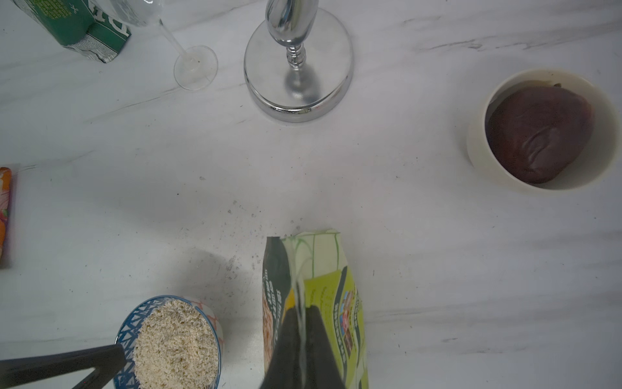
fingertip advance needed to reach the bowl near (160, 300) (inches): 4
fingertip-to-bowl near (160, 300) lateral offset (inches): left 6
